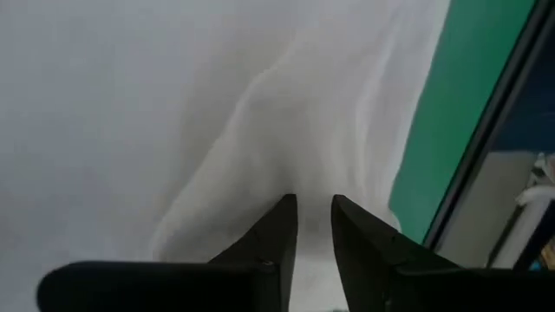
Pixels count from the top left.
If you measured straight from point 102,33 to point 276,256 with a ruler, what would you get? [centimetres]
9.0 cm.
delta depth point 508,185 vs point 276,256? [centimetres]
13.6 cm.
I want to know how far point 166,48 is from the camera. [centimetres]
9.4 cm.
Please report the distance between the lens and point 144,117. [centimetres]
9.9 cm.
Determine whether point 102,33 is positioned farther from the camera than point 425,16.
Nope.
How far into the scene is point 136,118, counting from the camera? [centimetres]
9.9 cm.
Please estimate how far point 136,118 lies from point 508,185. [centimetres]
23.7 cm.
